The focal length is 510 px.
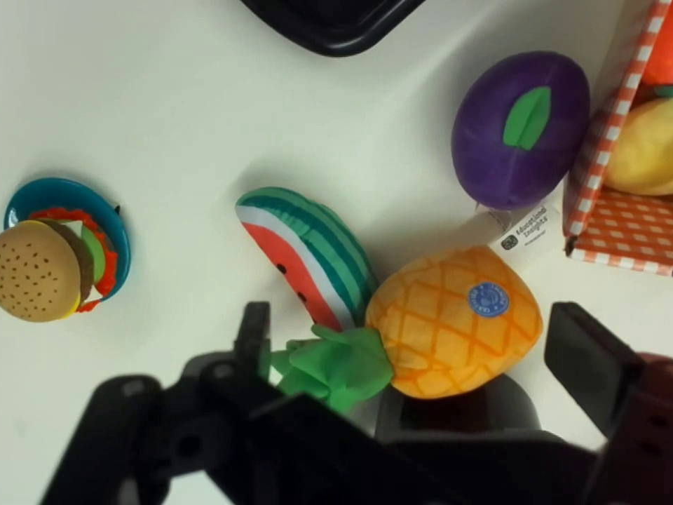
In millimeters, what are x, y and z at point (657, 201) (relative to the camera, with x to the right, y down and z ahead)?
(176, -28, 293)

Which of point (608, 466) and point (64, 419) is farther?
point (64, 419)

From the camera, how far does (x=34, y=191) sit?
1.162ft

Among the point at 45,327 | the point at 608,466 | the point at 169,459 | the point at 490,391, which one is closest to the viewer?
the point at 608,466

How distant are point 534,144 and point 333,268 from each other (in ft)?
0.420

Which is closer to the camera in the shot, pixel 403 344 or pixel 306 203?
pixel 403 344

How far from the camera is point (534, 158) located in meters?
0.272

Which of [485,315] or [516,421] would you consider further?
[516,421]

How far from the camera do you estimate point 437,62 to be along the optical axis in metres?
0.310

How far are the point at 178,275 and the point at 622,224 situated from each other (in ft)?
0.941

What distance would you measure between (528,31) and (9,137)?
35.2 centimetres

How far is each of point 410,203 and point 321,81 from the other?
3.78 inches

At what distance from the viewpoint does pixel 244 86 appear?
0.329 meters

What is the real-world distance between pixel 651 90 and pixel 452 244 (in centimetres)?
13.7

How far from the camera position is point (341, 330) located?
1.073 ft

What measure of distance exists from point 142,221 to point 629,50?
0.308 metres

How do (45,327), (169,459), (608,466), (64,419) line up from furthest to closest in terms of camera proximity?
(64,419) → (45,327) → (169,459) → (608,466)

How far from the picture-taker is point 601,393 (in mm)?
135

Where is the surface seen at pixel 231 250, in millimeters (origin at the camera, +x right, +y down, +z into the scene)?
(-76, -1, 367)

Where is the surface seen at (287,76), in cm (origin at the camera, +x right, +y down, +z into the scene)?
(-3.1, -11.1, 32.2)

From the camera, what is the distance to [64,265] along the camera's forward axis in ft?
1.045

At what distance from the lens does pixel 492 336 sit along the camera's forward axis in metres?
0.279

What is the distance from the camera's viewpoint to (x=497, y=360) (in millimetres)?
283
